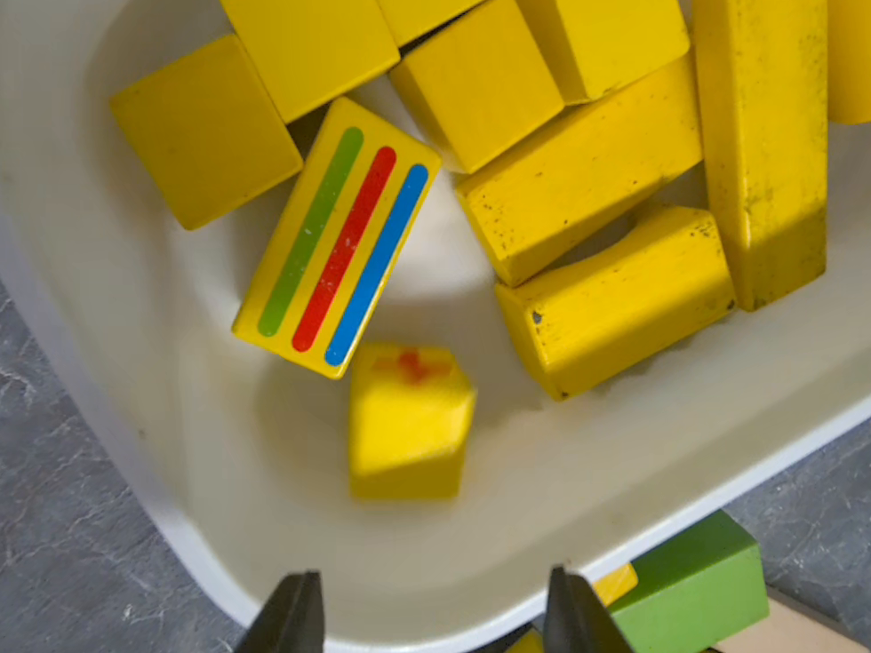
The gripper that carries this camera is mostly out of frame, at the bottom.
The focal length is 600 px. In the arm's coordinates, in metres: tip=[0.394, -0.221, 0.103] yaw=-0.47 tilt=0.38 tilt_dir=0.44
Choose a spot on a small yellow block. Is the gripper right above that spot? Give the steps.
Small yellow block: at (409, 426)
Where the gripper would land: (375, 451)
Error right in the picture ≈ 0.008 m
Error up in the picture ≈ 0.005 m
Picture right, in the arm's axes = (cos(yaw), sin(yaw)) = (cos(-0.47), sin(-0.47)) = (0.892, -0.453)
Picture up, in the arm's axes = (-sin(yaw), cos(yaw)) = (0.453, 0.892)
Move = error right × picture right + error up × picture up = 0.008 × (0.892, -0.453) + 0.005 × (0.453, 0.892) = (0.009, 0.001) m
New position = tip + move = (0.394, -0.221) + (0.009, 0.001) = (0.403, -0.220) m
Distance to move = √(0.009² + 0.001²) = 0.009 m
Lined up (within 0.02 m)? 0.009 < 0.02, so yes
